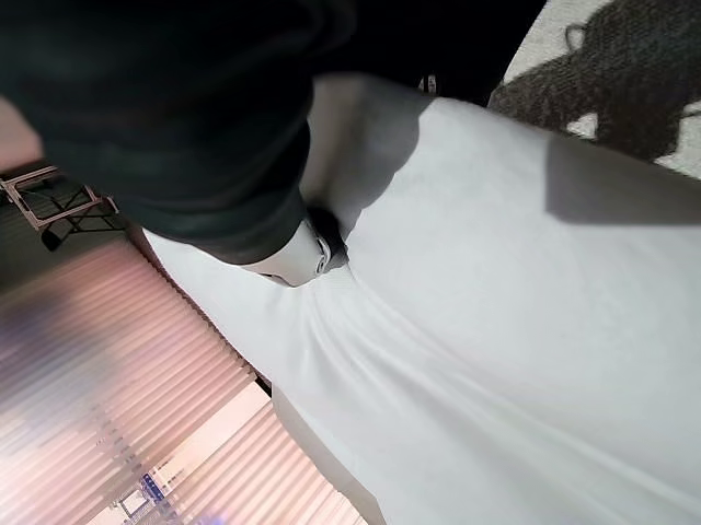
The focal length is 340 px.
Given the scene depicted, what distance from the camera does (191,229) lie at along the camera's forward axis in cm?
8.2

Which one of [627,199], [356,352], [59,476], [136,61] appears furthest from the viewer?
[59,476]

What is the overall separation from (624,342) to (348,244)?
0.268 ft

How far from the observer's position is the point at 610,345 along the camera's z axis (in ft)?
0.298

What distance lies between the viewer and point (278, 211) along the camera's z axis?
0.084 metres

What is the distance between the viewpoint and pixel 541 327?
0.320ft

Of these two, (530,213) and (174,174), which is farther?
(530,213)

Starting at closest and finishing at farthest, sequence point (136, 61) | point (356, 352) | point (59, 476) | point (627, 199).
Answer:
point (136, 61) < point (627, 199) < point (356, 352) < point (59, 476)

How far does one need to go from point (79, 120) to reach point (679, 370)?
137mm

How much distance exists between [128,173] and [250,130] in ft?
0.080

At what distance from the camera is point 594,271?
0.090 m

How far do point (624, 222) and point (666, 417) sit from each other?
5.2 centimetres

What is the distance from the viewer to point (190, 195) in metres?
0.070

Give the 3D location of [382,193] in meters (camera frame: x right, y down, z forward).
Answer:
(0.015, -0.026, 0.105)

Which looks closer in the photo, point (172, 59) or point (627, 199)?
point (172, 59)

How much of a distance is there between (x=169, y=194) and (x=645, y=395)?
12.4 cm

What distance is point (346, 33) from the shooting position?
7.9cm

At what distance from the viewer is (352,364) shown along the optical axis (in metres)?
0.138

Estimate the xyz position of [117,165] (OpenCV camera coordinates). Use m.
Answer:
(-0.040, -0.021, 0.065)

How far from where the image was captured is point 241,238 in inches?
3.38

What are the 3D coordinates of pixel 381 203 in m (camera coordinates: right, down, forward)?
(0.015, -0.023, 0.106)

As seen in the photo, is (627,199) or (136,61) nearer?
(136,61)
